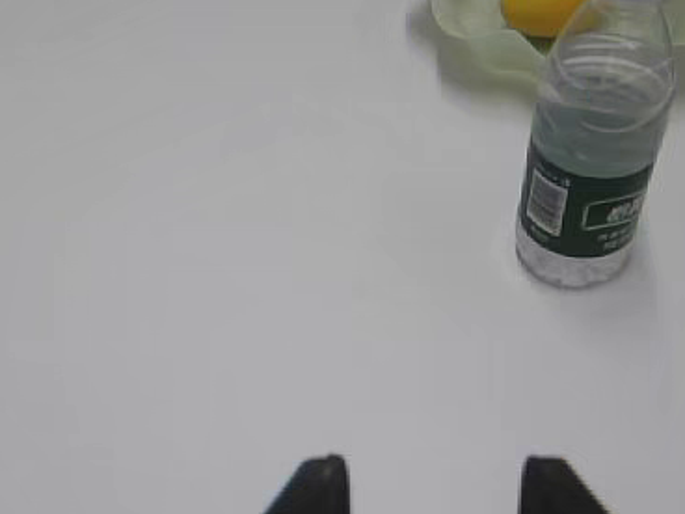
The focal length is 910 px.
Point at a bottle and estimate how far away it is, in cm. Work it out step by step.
Pixel: (607, 86)
Opposite edges: (541, 91), (664, 120)
Apparent size = √((664 - 541)² + (120 - 91)²) = 126 px
Real size ≈ 5.3 cm
Depth = focal length · real size / apparent size = 910 · 5.3 / 126 = 38.3 cm
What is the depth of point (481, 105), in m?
0.55
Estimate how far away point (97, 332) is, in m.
0.44
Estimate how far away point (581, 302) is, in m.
0.45
